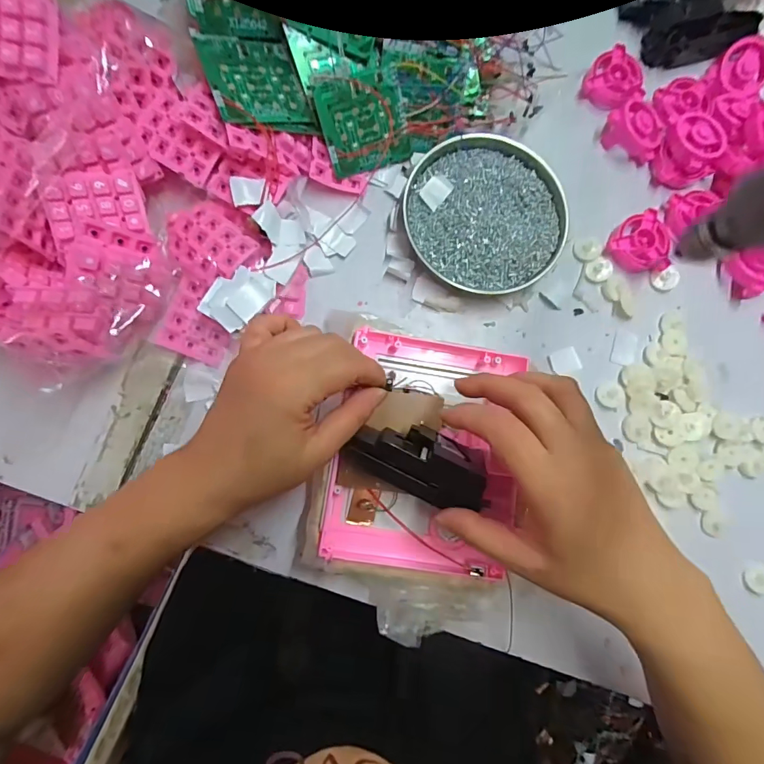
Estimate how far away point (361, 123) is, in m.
0.346
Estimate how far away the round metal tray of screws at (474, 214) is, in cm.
36.3
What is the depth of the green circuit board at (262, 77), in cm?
32.4
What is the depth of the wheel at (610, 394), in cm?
36.3
